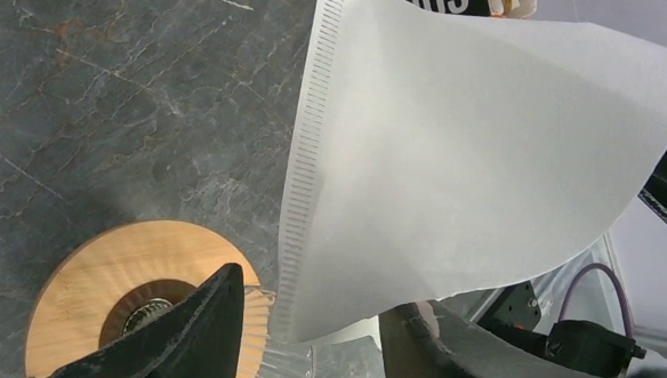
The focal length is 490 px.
The depth of pixel (x=420, y=218) is 4.9 inches.
Between pixel (x=126, y=183) and pixel (x=321, y=268), the distance is 9.3 inches.
The depth of pixel (x=664, y=233) is 26.8 inches.
Taking depth into account, pixel (x=664, y=233) and pixel (x=194, y=355) are 30.0 inches apart.
Measured point to point, pixel (x=483, y=163) and pixel (x=420, y=218) are 0.8 inches apart.
